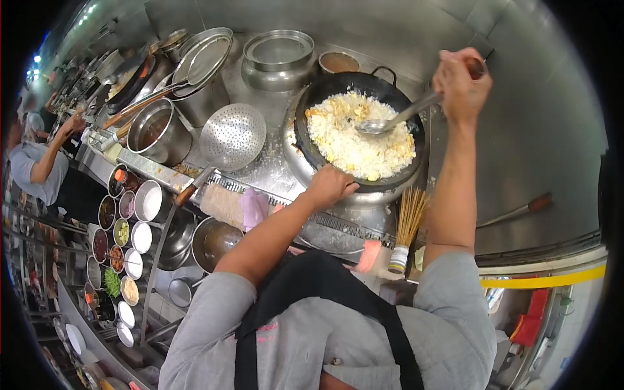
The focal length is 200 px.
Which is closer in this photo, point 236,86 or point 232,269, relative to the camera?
point 232,269

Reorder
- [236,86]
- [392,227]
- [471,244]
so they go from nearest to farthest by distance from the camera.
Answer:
1. [471,244]
2. [392,227]
3. [236,86]

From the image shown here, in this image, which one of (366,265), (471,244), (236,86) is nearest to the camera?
(471,244)

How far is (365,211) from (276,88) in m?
0.648

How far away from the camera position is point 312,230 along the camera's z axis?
0.595m

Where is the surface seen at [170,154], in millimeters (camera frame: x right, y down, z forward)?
(-535, -177, 629)

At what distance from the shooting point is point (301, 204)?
446 millimetres

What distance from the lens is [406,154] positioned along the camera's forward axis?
587mm

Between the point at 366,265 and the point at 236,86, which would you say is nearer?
the point at 366,265

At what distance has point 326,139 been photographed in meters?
0.610

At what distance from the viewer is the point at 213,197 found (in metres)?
0.603

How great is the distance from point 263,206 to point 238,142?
0.289 m

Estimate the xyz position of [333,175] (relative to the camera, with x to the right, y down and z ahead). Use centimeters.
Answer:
(5.8, -5.7, 46.6)

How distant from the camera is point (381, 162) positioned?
1.975 feet

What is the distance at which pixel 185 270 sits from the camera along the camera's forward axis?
104.8cm

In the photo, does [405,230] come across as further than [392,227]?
No

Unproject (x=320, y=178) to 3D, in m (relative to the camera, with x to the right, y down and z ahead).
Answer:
(0.030, -0.050, 0.472)

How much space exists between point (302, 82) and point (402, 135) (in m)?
0.507

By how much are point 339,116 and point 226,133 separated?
42.4 cm

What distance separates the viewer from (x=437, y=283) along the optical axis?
0.733 feet

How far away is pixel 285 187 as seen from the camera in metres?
0.689

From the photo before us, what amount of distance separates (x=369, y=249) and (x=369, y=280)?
0.842 meters

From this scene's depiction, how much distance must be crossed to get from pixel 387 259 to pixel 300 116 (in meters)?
0.533
